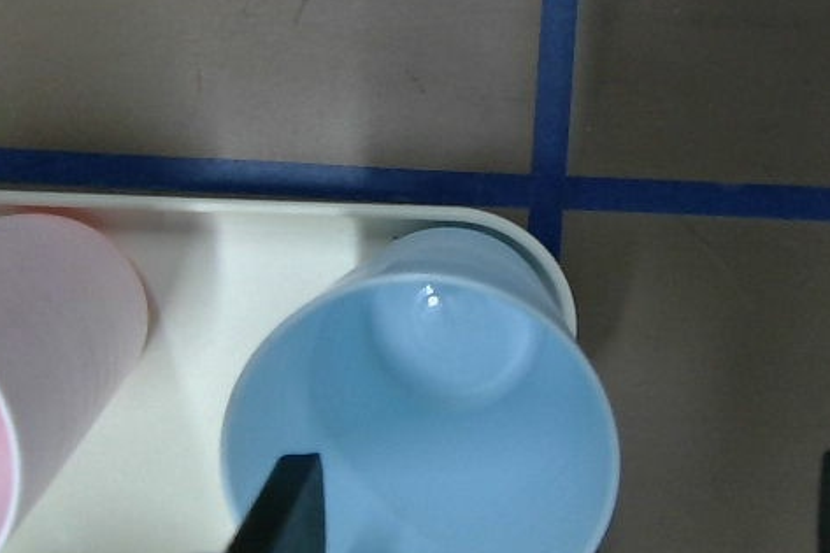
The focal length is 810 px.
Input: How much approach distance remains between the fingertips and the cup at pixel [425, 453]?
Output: approx. 5.6cm
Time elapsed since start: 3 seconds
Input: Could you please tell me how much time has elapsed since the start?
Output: 3 seconds
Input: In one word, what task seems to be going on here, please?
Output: Grasping
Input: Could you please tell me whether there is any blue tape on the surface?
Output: Yes, there are strips of blue tape on the surface.
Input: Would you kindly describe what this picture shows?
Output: A close view from above shows a light blue cup and part of a pink cup on a white tray, with dark gripper parts at the edge and blue lines on a grey-brown surface.
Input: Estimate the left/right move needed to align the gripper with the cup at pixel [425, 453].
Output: left by 3.7cm
